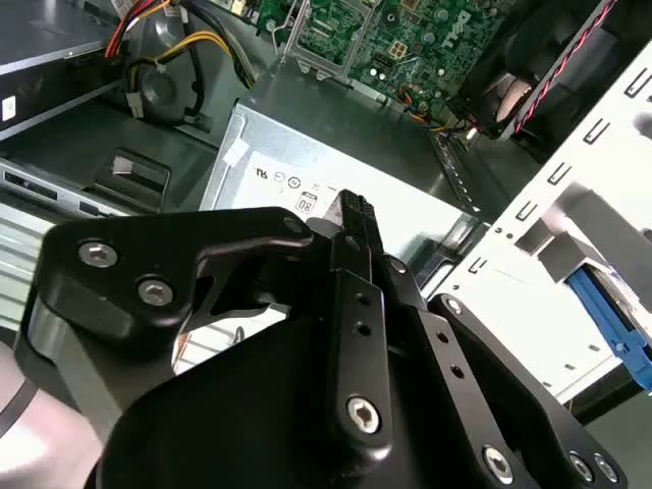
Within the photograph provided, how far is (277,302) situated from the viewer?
0.115 meters

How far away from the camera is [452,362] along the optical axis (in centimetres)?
8.5

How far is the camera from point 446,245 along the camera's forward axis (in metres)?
0.223

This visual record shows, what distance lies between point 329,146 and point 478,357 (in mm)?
128

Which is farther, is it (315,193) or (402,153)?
(402,153)

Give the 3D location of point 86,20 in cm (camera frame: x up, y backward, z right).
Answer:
(15.7, -28.2, -16.9)

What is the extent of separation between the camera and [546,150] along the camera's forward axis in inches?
7.27

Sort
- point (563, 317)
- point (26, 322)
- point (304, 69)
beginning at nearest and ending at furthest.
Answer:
point (26, 322) → point (304, 69) → point (563, 317)

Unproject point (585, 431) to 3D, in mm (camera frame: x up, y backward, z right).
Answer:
(-40, -85, 56)

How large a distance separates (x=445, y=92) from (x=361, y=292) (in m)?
0.266

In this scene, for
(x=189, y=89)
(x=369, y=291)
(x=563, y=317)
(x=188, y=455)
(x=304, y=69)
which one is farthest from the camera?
(x=563, y=317)

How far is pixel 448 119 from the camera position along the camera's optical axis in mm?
313

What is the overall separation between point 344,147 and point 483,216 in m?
0.084

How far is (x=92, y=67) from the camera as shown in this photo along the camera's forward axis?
26.9 centimetres

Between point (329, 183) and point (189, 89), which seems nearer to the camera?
point (329, 183)

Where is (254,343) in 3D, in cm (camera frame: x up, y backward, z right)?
(-2.0, -7.9, -1.4)

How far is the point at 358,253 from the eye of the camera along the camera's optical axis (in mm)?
117

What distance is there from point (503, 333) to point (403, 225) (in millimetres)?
330

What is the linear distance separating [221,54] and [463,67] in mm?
186

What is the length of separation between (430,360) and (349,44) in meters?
0.268

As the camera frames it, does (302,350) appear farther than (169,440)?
Yes

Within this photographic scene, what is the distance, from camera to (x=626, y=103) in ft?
0.536

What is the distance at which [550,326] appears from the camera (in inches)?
18.39
